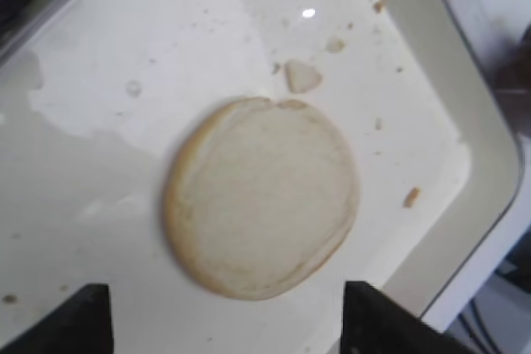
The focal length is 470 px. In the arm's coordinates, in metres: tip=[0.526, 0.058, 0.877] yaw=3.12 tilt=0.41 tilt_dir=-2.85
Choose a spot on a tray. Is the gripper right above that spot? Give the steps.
Tray: at (38, 197)
Spot straight below the gripper: (146, 226)
Offset right in the image ≈ -0.040 m
Offset up in the image ≈ 0.017 m
Image right, in the arm's axes = (cos(yaw), sin(yaw)) = (cos(3.12), sin(3.12)) = (-1.000, 0.022)
Image up, in the arm's axes = (-sin(yaw), cos(yaw)) = (-0.022, -1.000)
Move = offset right × image right + offset up × image up = -0.040 × (-1.000, 0.022) + 0.017 × (-0.022, -1.000) = (0.040, -0.018) m
Goal = tip + move = (0.526, 0.058) + (0.040, -0.018) = (0.566, 0.040) m
Distance to move = √(0.040² + (-0.018)²) = 0.044 m
Lined up (within 0.02 m)? 0.044 ≥ 0.02, so no
